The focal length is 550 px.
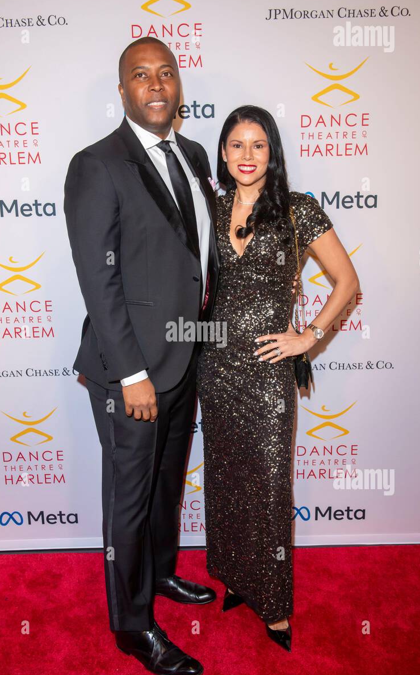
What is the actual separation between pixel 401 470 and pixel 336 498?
357 mm

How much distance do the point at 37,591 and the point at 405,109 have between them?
8.83ft

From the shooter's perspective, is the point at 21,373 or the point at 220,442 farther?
the point at 21,373

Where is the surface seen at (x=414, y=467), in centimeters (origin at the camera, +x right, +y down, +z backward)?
(103, 66, -277)

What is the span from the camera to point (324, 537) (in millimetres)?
2815

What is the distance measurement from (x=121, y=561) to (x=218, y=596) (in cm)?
65

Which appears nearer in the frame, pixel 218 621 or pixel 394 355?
pixel 218 621

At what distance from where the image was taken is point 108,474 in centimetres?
200

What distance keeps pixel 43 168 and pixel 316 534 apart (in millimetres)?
2220

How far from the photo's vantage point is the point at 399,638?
2125 mm

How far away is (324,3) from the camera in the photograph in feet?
7.68

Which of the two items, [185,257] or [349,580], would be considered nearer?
[185,257]

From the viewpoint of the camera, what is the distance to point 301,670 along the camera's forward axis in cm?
197

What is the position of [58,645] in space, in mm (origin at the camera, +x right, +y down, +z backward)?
(-599, 1212, -2105)

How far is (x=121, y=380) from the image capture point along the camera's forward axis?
1824 millimetres

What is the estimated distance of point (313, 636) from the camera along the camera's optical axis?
7.01ft

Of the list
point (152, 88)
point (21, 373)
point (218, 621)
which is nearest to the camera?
point (152, 88)

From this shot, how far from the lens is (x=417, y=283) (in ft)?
8.49

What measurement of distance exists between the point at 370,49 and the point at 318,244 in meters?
0.96

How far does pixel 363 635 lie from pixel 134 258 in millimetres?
1706

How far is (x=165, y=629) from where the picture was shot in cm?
219

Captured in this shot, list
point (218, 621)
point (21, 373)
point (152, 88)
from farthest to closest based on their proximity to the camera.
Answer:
point (21, 373)
point (218, 621)
point (152, 88)

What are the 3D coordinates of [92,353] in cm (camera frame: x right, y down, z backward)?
(-43, 6, -198)
